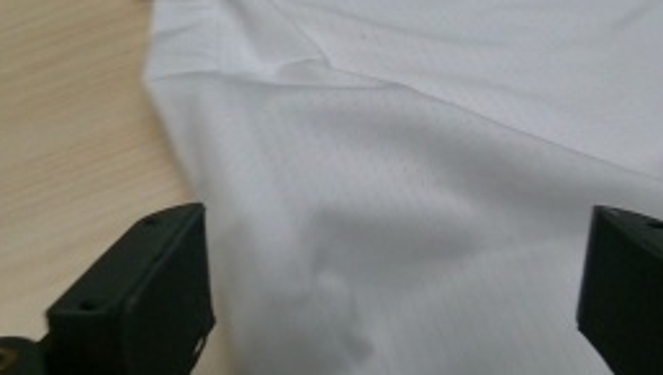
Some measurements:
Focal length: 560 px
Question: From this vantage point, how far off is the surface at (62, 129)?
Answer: ~0.197 meters

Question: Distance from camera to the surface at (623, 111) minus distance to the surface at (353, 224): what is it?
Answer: ~0.027 meters

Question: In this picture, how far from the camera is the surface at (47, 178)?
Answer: ~0.188 meters

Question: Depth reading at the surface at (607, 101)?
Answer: ~0.205 meters

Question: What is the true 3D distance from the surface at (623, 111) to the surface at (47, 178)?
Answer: ~0.205 meters

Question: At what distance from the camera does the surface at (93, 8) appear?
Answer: ~0.222 meters

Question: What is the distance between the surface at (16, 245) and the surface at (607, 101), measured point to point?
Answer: ~0.210 meters

